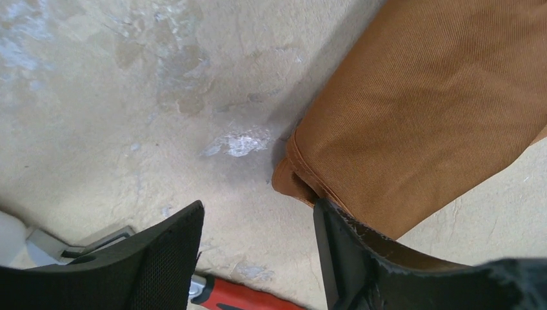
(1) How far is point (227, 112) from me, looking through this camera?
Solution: 15.0 cm
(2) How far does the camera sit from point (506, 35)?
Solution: 11.4 cm
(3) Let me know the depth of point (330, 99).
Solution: 12.6 cm
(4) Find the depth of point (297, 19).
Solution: 12.6 cm
